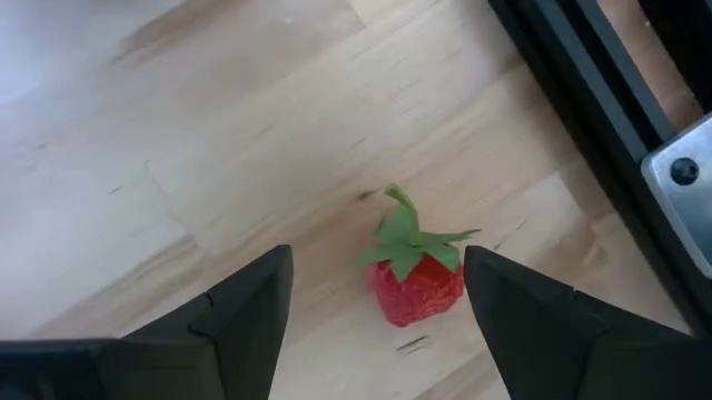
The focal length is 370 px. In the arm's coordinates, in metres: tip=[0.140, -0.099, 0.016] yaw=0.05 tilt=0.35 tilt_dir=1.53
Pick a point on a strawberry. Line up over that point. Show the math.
Strawberry: pixel (417, 285)
Spot straight below the gripper: (380, 249)
Offset right in the image ≈ 0.011 m
Offset up in the image ≈ -0.012 m
Image right, in the arm's axes = (cos(yaw), sin(yaw)) = (cos(0.05), sin(0.05)) = (0.999, 0.050)
Image up, in the arm's axes = (-sin(yaw), cos(yaw)) = (-0.050, 0.999)
Move = offset right × image right + offset up × image up = 0.011 × (0.999, 0.050) + (-0.012) × (-0.050, 0.999) = (0.012, -0.011) m
Target = tip + move = (0.140, -0.099) + (0.012, -0.011) = (0.152, -0.110) m
Distance to move = √(0.012² + (-0.011)²) = 0.016 m
Lined up already (within 0.02 m)? 0.016 < 0.02, so yes
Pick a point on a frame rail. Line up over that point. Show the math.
Frame rail: pixel (595, 98)
Spot straight below the gripper: (380, 249)
Offset right in the image ≈ 0.074 m
Offset up in the image ≈ 0.053 m
Image right, in the arm's axes = (cos(yaw), sin(yaw)) = (cos(0.05), sin(0.05)) = (0.999, 0.050)
Image up, in the arm's axes = (-sin(yaw), cos(yaw)) = (-0.050, 0.999)
Move = offset right × image right + offset up × image up = 0.074 × (0.999, 0.050) + 0.053 × (-0.050, 0.999) = (0.071, 0.057) m
Target = tip + move = (0.140, -0.099) + (0.071, 0.057) = (0.211, -0.042) m
Distance to move = √(0.071² + 0.057²) = 0.091 m
Lined up already (within 0.02 m)? 0.091 ≥ 0.02, so no
